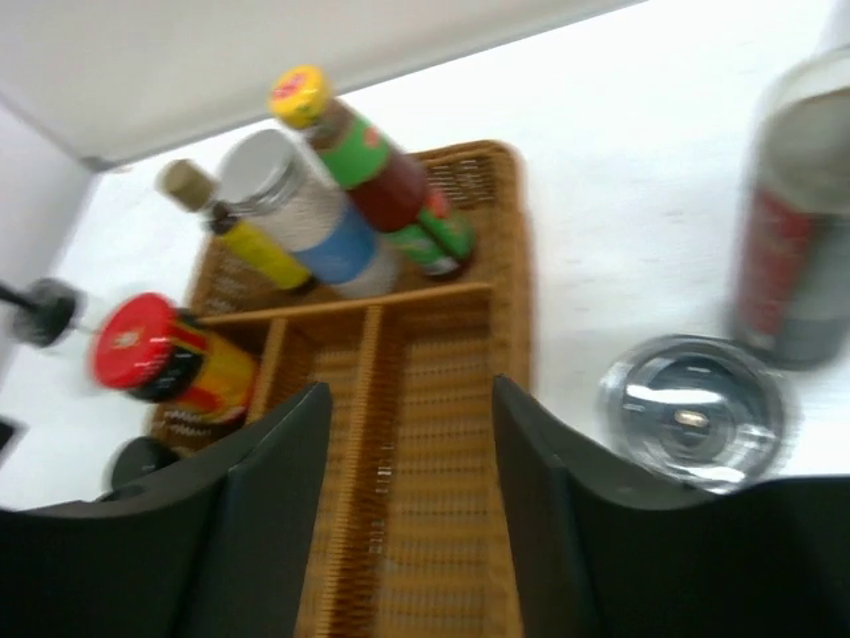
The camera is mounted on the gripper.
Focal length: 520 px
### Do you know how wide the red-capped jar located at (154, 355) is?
58 mm.

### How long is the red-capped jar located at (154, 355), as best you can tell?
102 mm.

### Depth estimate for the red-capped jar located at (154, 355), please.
312 mm.

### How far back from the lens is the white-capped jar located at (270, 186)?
313 mm.

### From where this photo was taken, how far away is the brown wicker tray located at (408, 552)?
332 mm.

